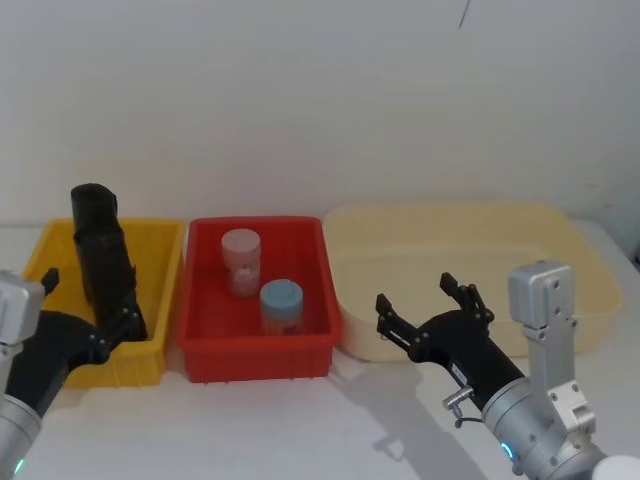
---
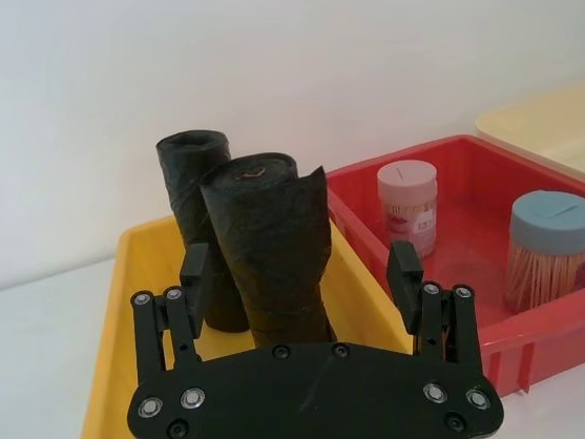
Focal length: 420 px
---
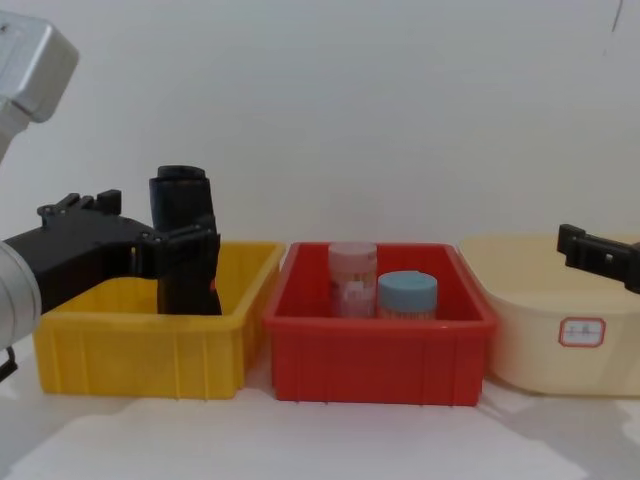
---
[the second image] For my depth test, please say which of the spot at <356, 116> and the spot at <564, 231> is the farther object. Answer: spot at <356, 116>
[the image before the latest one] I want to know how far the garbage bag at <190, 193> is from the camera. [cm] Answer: 28.9
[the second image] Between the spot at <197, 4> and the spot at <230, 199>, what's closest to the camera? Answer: spot at <230, 199>
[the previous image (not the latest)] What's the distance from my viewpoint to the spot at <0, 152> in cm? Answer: 38.0
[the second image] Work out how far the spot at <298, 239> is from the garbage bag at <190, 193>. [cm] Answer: 11.1
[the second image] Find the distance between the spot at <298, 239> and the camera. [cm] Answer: 21.2
